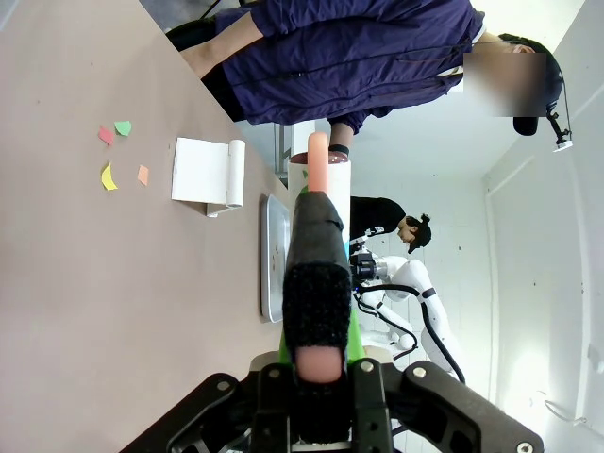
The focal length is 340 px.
<question>Please estimate how far the scraps at (x=109, y=178) lies from the table at (x=75, y=312). (in cm)</question>
<answer>16 centimetres</answer>
<question>What's the camera depth reading for the table at (x=75, y=312) in cm?</question>
<answer>29 centimetres</answer>
<question>What's the distance from my viewpoint to the surface at (x=434, y=130) in cm?</question>
<answer>346 centimetres</answer>
<question>At what distance from the camera does the surface at (x=561, y=268) appear in cm?</question>
<answer>262 centimetres</answer>
